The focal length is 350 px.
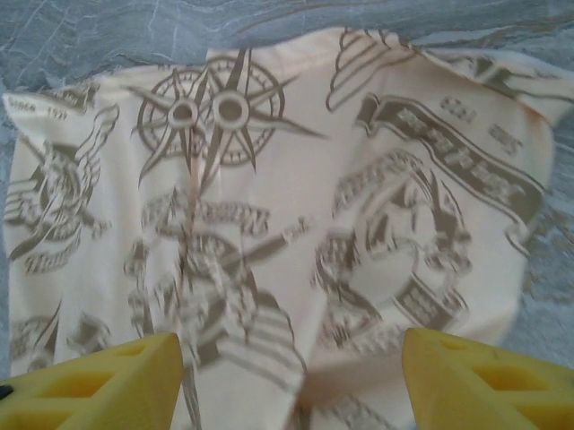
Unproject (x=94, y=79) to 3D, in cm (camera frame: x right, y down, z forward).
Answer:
(-16.5, -11.6, 29.6)

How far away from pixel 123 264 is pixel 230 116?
0.426 ft

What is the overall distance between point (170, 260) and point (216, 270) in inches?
1.45

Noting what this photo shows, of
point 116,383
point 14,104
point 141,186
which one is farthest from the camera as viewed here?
point 14,104

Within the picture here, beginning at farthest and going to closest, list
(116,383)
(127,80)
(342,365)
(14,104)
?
(14,104)
(127,80)
(342,365)
(116,383)

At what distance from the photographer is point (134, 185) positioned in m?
0.246

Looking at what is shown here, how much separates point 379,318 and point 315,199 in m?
0.077

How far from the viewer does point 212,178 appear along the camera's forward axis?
22.4 cm

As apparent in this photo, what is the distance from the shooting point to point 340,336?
19.6 centimetres

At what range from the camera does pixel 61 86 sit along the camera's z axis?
1.018 ft

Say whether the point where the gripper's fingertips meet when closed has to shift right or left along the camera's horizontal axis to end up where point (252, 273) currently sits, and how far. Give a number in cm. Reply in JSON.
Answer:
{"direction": "left", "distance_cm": 2.2}

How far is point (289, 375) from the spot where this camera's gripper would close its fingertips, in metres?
0.113

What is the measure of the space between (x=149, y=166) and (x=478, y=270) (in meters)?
0.216

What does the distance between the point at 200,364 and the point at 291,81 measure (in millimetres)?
183

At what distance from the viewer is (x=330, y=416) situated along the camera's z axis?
7.68 inches

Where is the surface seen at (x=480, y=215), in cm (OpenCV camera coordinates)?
(9.9, 0.0, 17.9)

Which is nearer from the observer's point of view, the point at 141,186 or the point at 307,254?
the point at 307,254

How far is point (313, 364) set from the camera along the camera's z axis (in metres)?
0.197

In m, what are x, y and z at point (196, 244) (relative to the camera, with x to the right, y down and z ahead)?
(-0.058, 0.018, 0.221)

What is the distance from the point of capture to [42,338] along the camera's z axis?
0.284m

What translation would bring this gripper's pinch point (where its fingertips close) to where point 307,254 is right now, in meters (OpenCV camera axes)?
(0.010, -0.013, 0.104)

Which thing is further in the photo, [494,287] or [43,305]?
[43,305]

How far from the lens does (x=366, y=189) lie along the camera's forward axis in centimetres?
20.2

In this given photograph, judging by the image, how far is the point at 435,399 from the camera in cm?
7.4

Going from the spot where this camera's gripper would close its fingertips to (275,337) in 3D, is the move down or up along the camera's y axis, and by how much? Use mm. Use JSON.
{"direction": "down", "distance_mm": 33}

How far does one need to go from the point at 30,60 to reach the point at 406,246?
0.378m

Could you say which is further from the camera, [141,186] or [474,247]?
[141,186]
